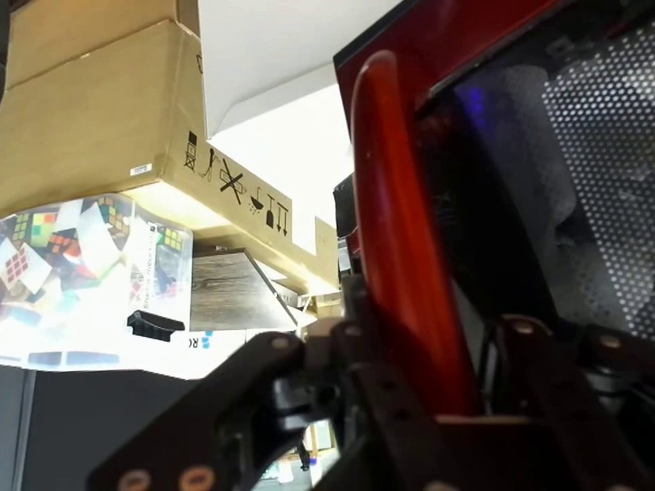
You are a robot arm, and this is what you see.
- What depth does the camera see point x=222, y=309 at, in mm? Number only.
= 1225
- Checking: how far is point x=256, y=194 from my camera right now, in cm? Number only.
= 109.3
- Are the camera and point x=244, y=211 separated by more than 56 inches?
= No.
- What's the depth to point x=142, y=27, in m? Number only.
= 1.022
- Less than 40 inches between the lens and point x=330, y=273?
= No.
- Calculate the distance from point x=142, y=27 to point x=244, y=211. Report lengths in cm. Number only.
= 42.8
